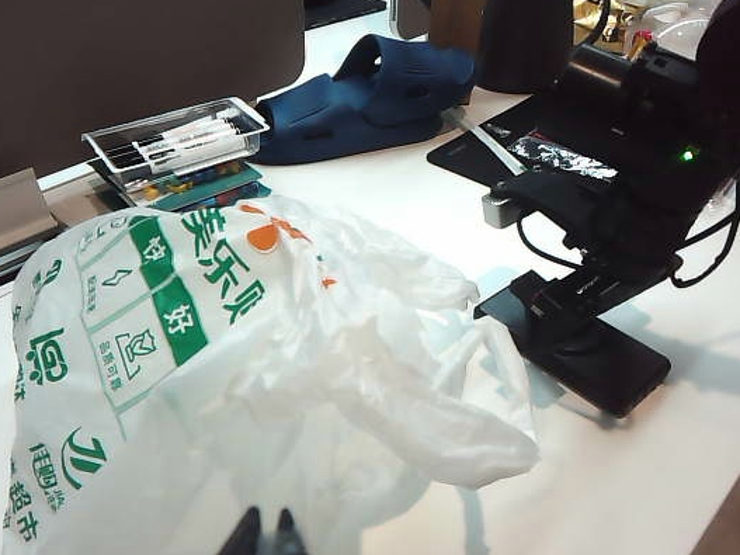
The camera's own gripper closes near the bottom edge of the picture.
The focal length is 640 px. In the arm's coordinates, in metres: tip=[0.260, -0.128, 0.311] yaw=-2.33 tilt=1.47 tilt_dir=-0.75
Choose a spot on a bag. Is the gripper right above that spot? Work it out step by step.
Bag: pixel (266, 353)
Where the gripper would land: below the image
Error right in the image ≈ -0.029 m
Error up in the image ≈ 0.146 m
Image right, in the arm's axes = (cos(yaw), sin(yaw)) = (cos(-2.33), sin(-2.33)) = (-0.688, -0.725)
Image up, in the arm's axes = (-sin(yaw), cos(yaw)) = (0.725, -0.688)
Move = error right × image right + error up × image up = -0.029 × (-0.688, -0.725) + 0.146 × (0.725, -0.688) = (0.126, -0.079) m
Goal = tip + move = (0.260, -0.128) + (0.126, -0.079) = (0.386, -0.207) m
Distance to move = √(0.126² + (-0.079)²) = 0.149 m
Lined up (within 0.02 m)? 0.149 ≥ 0.02, so no
